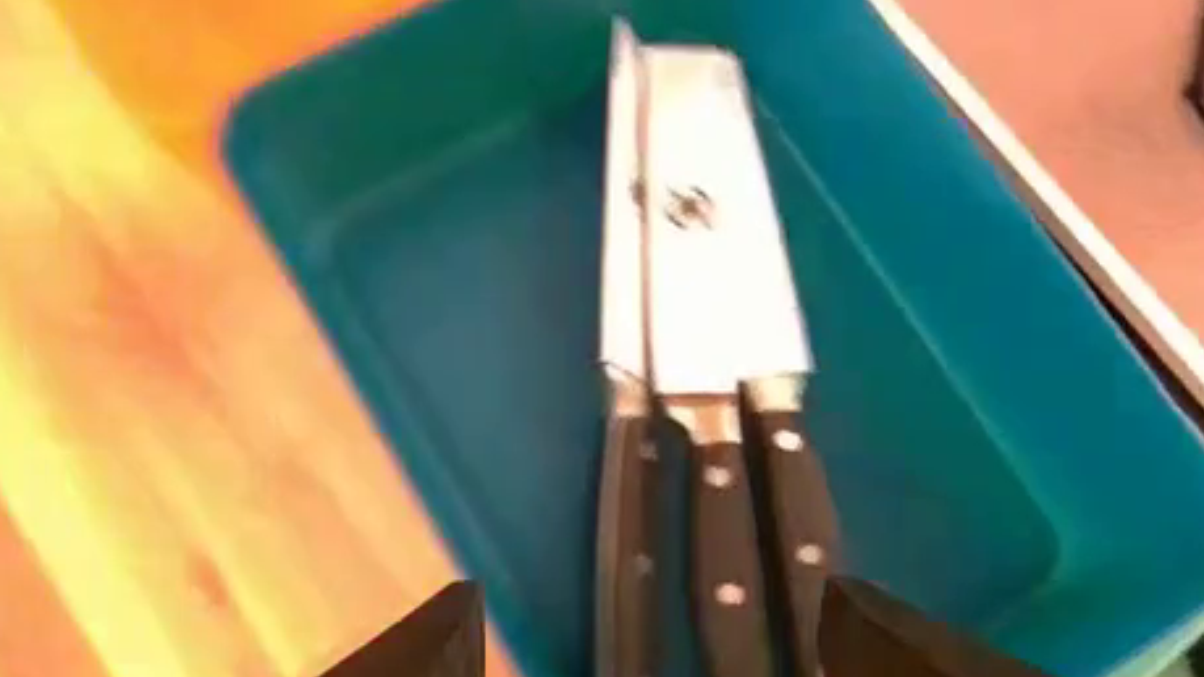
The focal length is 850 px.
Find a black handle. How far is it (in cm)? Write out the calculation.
Position in the image: (806, 544)
Endpoints: (777, 569), (840, 562)
Span in the image = √((840 - 777)² + (569 - 562)²) = 63 px
Actual span ≈ 1.9 cm
Depth = focal length · actual span / span in the image = 850 · 1.9 / 63 = 25.6 cm
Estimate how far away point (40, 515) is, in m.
0.27
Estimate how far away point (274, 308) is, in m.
0.29
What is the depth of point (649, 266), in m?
0.28
